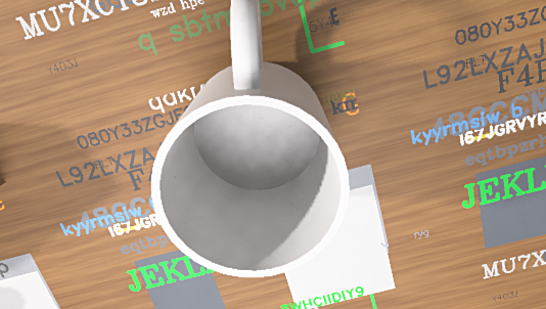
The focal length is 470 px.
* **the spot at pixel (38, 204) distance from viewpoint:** 267 millimetres
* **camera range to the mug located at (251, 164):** 255 millimetres
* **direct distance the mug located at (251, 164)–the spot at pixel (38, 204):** 124 millimetres
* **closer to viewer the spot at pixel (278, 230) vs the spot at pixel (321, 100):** The spot at pixel (278, 230)
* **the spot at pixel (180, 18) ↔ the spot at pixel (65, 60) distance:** 63 millimetres
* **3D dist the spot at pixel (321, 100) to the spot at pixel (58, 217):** 164 millimetres
